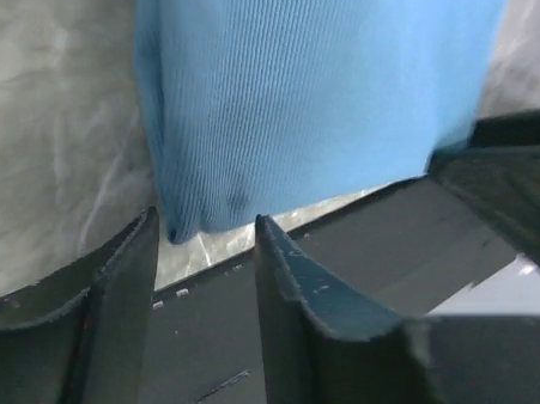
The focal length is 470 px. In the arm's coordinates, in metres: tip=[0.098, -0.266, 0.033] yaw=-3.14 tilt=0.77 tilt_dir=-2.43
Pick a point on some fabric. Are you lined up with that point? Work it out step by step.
Fabric: pixel (317, 16)
Going straight down, the gripper lands at: (187, 209)
Offset right in the picture ≈ 0.051 m
Offset up in the picture ≈ 0.060 m
Picture right, in the arm's axes = (cos(yaw), sin(yaw)) = (cos(-3.14), sin(-3.14)) = (-1.000, -0.002)
Picture up, in the arm's axes = (-sin(yaw), cos(yaw)) = (0.002, -1.000)
Move = offset right × picture right + offset up × picture up = 0.051 × (-1.000, -0.002) + 0.060 × (0.002, -1.000) = (-0.051, -0.060) m
New position = tip + move = (0.098, -0.266) + (-0.051, -0.060) = (0.047, -0.326) m
Length of the move = √((-0.051)² + (-0.060)²) = 0.079 m
Lined up (within 0.02 m)? 0.079 ≥ 0.02, so no
